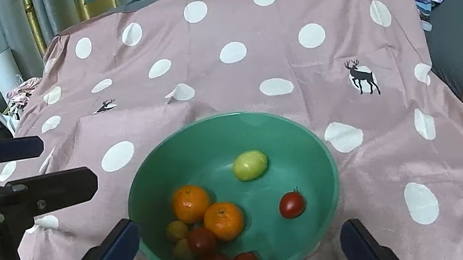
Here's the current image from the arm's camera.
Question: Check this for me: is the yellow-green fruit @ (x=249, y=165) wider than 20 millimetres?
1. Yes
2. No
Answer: 1. Yes

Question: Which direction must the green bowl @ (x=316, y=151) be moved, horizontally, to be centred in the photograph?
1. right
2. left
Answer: 2. left

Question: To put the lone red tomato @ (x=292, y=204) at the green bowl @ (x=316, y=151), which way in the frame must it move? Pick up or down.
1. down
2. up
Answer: 2. up

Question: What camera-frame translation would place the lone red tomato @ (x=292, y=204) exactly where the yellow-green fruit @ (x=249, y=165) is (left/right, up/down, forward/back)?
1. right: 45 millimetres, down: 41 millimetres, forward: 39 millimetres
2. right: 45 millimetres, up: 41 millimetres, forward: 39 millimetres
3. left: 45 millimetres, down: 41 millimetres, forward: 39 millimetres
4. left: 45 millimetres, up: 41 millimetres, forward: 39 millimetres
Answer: 4. left: 45 millimetres, up: 41 millimetres, forward: 39 millimetres

